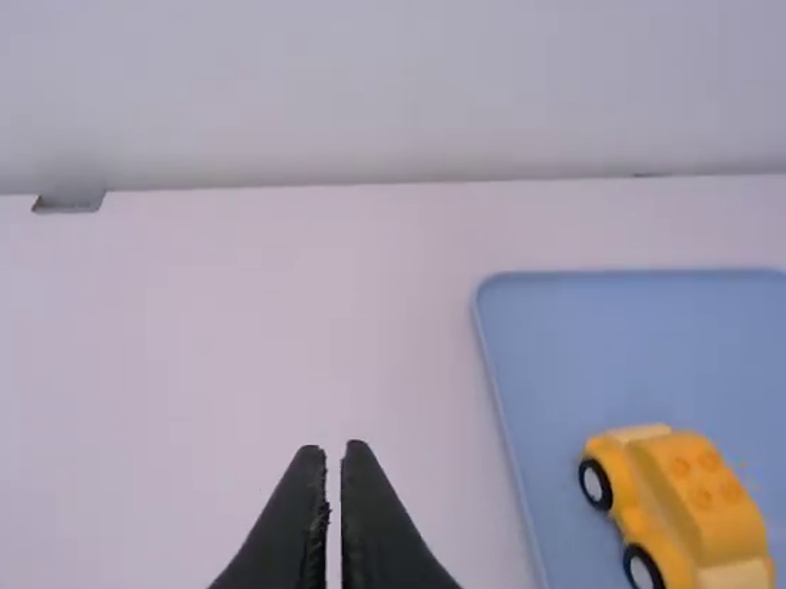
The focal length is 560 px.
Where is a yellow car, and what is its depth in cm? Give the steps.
Position in the image: (703, 498)
Endpoints: (623, 551), (745, 489)
Apparent span = √((745 - 623)² + (551 - 489)²) = 137 px
Actual span ≈ 6.7 cm
Distance = focal length × actual span / apparent span = 560 × 6.7 / 137 = 27.4 cm
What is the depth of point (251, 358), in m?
0.402
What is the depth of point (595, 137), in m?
0.545
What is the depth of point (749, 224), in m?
0.499
